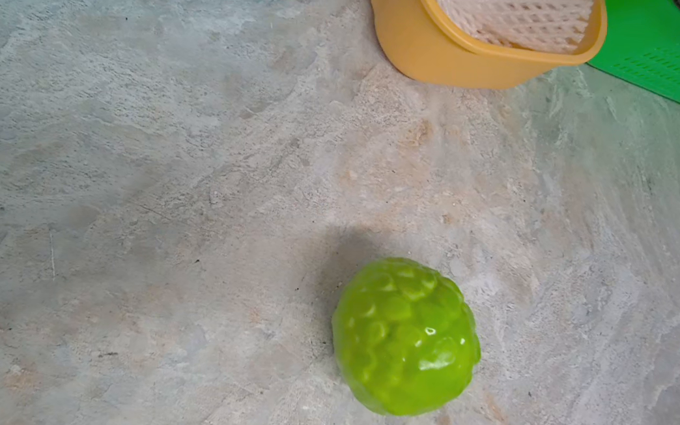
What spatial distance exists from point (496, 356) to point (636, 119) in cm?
26.7

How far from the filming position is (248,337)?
234 millimetres

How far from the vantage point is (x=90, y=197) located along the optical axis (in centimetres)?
21.0

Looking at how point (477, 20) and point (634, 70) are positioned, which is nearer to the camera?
point (477, 20)

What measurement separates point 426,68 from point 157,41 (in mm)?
170

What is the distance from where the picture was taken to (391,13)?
0.286 metres

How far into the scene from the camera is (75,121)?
0.698ft

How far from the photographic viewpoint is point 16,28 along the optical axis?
0.207 meters

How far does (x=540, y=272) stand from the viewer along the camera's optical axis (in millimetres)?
341

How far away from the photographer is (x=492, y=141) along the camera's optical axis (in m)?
0.345

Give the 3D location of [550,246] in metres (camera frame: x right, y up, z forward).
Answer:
(0.157, -0.024, 0.350)

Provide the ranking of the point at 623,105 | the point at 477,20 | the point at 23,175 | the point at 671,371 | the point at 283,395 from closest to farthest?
the point at 23,175
the point at 283,395
the point at 477,20
the point at 671,371
the point at 623,105

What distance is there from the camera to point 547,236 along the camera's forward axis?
35.1 cm

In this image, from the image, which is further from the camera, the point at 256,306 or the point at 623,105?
the point at 623,105

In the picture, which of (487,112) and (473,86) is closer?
(473,86)

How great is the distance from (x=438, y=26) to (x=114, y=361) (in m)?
0.241

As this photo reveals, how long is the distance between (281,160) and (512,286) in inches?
7.37

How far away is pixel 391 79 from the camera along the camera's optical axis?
31.1cm

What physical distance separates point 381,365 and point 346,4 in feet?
0.738

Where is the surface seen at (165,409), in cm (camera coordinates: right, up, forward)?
(-8.7, -9.1, 20.9)

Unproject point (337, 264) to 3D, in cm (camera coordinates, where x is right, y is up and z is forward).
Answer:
(-0.3, -3.0, 26.7)

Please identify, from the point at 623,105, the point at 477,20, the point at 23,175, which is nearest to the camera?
the point at 23,175
